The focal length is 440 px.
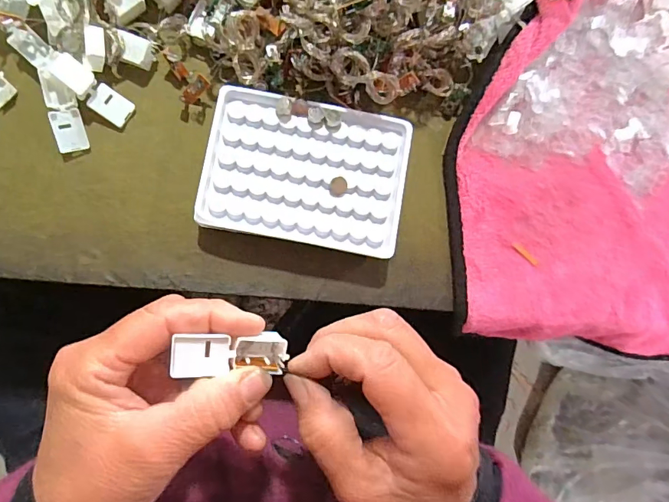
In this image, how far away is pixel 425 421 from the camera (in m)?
0.191

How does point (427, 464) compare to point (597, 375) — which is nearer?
point (427, 464)

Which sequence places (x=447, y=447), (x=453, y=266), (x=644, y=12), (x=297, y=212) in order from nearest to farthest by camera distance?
(x=447, y=447) < (x=297, y=212) < (x=453, y=266) < (x=644, y=12)

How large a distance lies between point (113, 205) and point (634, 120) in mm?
377

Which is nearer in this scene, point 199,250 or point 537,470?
point 199,250

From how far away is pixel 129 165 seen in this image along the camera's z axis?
0.934 feet

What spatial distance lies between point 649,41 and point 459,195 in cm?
17.9

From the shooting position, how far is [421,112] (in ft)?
1.078

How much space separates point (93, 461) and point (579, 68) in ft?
1.285

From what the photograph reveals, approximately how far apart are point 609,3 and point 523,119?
0.360 ft

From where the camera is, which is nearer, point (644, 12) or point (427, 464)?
point (427, 464)

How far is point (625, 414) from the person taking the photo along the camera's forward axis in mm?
995

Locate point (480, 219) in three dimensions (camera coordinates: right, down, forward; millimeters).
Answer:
(99, -22, 324)

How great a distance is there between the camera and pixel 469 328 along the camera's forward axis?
319 millimetres

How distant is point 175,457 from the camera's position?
6.91 inches

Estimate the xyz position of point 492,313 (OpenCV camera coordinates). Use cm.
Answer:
(10.6, 4.3, 31.9)

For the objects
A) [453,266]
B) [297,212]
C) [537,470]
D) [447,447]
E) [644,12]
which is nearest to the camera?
[447,447]

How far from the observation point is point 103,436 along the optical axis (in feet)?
0.560

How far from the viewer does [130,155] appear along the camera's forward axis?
28.5 centimetres

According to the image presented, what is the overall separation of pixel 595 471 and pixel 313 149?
3.424 ft

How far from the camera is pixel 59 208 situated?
272 millimetres

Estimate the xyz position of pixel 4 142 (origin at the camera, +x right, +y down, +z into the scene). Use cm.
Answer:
(-22.5, -7.4, 27.0)

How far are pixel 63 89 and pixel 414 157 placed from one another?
245 millimetres
